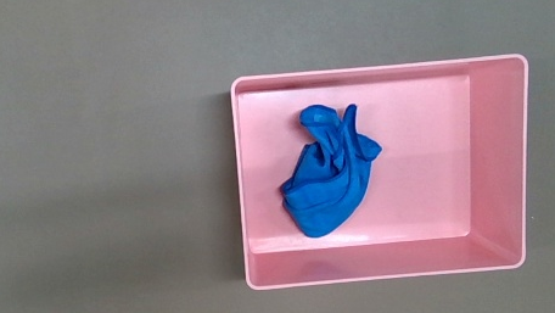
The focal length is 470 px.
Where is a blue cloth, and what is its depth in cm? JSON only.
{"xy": [328, 184], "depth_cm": 58.5}
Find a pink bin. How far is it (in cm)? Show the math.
Location: (382, 264)
Endpoints: (239, 184), (526, 160)
Size in pixels = sqrt((526 - 239)^2 + (184 - 160)^2) = 288 px
True size ≈ 33.2 cm
Distance from the camera = focal length * true size / size in pixels = 470 * 33.2 / 288 = 54.2 cm
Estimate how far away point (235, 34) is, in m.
0.593
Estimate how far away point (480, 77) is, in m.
0.572
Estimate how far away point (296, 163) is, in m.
0.617
